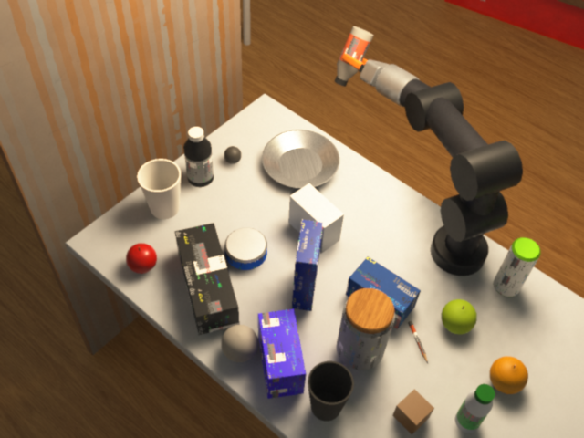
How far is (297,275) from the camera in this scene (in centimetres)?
123.3

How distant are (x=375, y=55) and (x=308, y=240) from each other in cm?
167.5

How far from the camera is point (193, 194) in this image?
4.885 ft

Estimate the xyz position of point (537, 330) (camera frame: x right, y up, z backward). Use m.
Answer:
(0.467, -0.212, -1.323)

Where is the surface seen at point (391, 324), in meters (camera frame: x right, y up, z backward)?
(0.166, -0.177, -1.166)

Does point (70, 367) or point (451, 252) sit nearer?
point (451, 252)

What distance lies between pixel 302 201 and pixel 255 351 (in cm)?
31.5

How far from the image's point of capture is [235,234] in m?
1.387

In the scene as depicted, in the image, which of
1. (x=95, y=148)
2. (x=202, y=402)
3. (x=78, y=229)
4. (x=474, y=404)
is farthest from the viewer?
(x=202, y=402)

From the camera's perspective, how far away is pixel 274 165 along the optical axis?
153.4 cm

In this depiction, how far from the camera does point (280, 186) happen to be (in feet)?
4.958

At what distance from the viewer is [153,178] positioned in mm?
1430

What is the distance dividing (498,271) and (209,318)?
56.3 centimetres

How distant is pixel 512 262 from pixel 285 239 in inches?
17.57

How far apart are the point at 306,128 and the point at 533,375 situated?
0.732 metres

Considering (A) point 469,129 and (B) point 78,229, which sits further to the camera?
(B) point 78,229

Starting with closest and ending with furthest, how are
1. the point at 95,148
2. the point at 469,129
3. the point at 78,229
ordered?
the point at 469,129, the point at 95,148, the point at 78,229

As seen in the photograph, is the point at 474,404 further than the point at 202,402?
No

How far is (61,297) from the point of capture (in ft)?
6.671

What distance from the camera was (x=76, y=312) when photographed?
1740 mm

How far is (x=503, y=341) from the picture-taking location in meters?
1.306

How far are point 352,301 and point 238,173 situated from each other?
483 mm

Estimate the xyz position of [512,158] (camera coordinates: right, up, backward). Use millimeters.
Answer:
(379, 104, -1198)
